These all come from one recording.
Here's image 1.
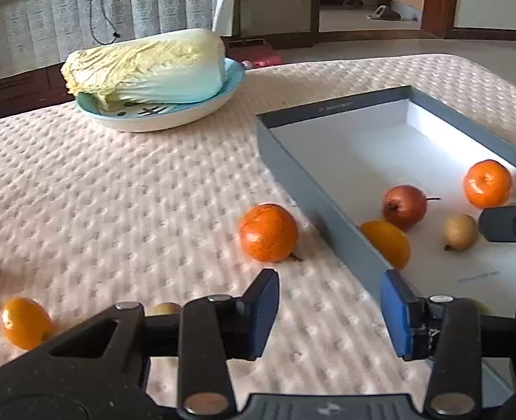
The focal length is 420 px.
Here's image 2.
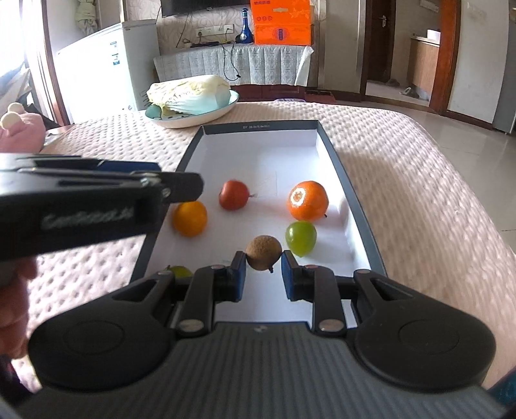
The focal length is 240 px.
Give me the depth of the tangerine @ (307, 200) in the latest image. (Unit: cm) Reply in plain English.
The distance from the camera to the tangerine @ (307, 200) in the latest image is 21.2 cm.
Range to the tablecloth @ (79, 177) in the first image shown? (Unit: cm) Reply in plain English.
The tablecloth @ (79, 177) in the first image shown has a depth from the camera of 37.4 cm.
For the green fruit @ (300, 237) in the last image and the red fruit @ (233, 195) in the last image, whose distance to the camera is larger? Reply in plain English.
Between the green fruit @ (300, 237) in the last image and the red fruit @ (233, 195) in the last image, the more distant from the lens is the red fruit.
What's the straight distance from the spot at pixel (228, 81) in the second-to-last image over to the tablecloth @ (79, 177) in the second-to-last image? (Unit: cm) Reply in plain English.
The vector from the spot at pixel (228, 81) in the second-to-last image to the tablecloth @ (79, 177) in the second-to-last image has a length of 20.7 cm.
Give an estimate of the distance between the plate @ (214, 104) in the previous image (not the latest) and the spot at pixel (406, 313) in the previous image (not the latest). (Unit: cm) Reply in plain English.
The distance of the plate @ (214, 104) in the previous image (not the latest) from the spot at pixel (406, 313) in the previous image (not the latest) is about 35.7 cm.
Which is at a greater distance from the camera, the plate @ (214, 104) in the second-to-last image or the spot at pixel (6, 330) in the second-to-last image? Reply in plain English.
Between the plate @ (214, 104) in the second-to-last image and the spot at pixel (6, 330) in the second-to-last image, the greater distance from the camera belongs to the plate @ (214, 104) in the second-to-last image.
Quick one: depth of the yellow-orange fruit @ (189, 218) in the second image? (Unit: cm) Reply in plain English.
From the look of it, the yellow-orange fruit @ (189, 218) in the second image is 21.3 cm from the camera.
